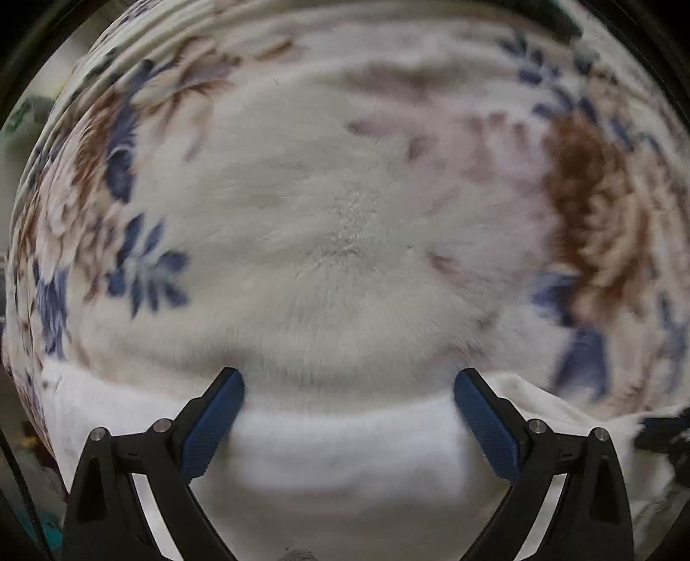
What's the range from the camera to the floral fleece blanket seen at 345,225?
[1] 9.9 centimeters
[2] 6.8 centimeters

[1] 9.9 centimeters

What's the range from the camera to the white pants seen at 345,453?
[1] 18.5 centimeters
[2] 34.6 centimeters
[3] 64.8 centimeters
[4] 9.9 centimeters

[4] 9.9 centimeters

What's the range from the camera to the spot at 395,111?
[1] 9.5 centimeters
[2] 4.3 centimeters
[3] 2.0 centimeters

[1] 9.5 centimeters

What's the range from the camera to the spot at 429,227?
[1] 87.5 centimeters
[2] 9.7 centimeters
[3] 20.2 centimeters
[4] 42.0 centimeters

[2] 9.7 centimeters

What's the range from the camera to the spot at 477,466?
[1] 9.4 centimeters
[2] 4.7 centimeters
[3] 2.4 centimeters
[4] 1.2 centimeters

[1] 9.4 centimeters

